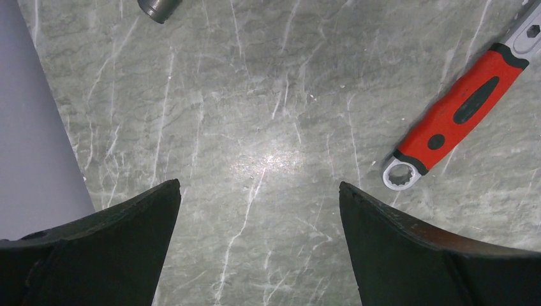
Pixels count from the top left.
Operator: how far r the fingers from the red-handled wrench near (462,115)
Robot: Around 17.6 centimetres.
